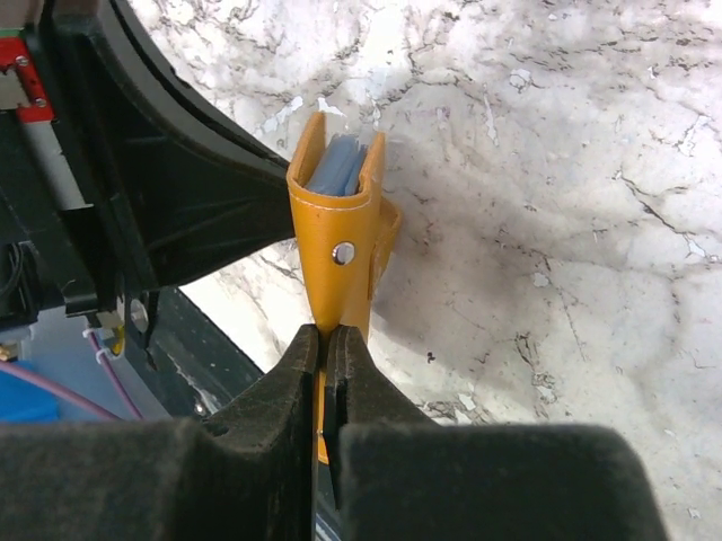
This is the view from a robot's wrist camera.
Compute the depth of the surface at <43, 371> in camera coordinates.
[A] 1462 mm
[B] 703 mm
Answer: B
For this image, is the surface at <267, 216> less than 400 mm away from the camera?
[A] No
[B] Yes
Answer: B
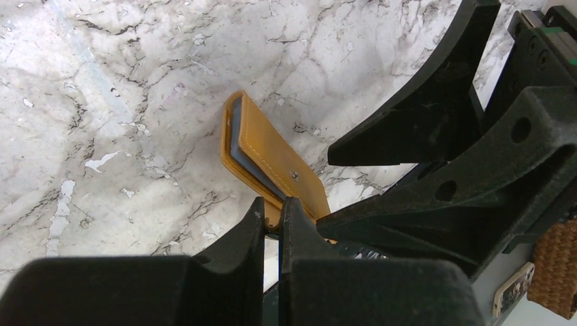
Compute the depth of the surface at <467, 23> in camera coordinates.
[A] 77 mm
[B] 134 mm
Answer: B
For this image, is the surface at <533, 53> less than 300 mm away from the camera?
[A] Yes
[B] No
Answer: A
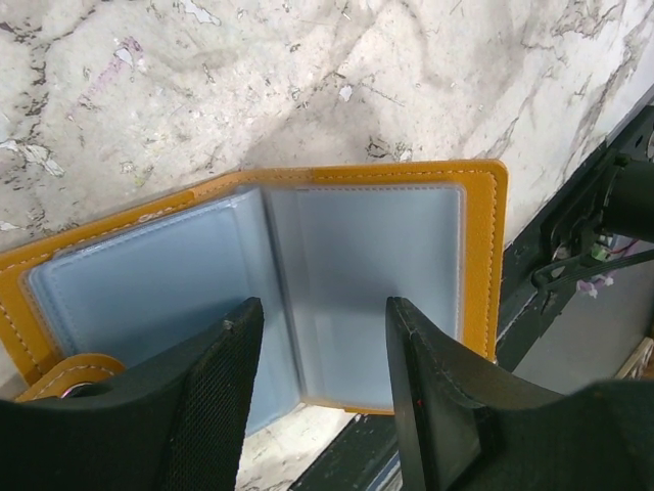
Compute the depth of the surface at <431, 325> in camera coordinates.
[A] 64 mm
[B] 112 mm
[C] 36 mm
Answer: B
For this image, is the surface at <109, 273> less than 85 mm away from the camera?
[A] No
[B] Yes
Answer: A
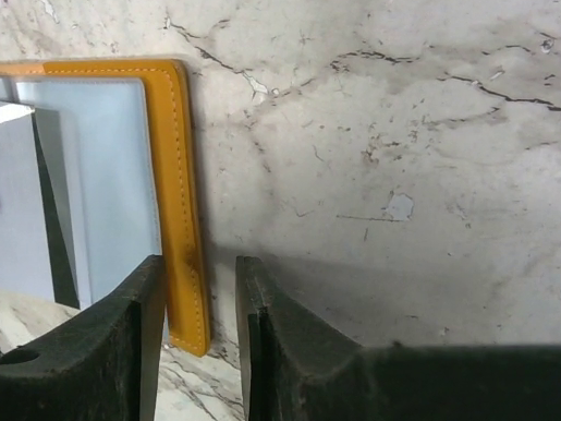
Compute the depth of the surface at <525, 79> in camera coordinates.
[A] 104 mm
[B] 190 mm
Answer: A
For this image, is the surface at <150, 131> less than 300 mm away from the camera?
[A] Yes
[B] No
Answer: A
